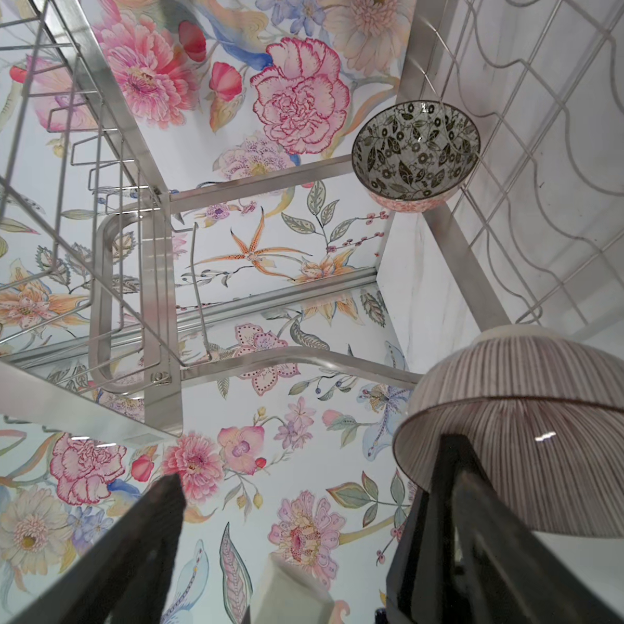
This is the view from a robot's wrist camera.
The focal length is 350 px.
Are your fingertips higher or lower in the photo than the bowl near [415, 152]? Lower
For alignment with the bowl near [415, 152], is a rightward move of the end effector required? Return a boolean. True
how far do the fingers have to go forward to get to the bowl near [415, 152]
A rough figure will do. 13 inches
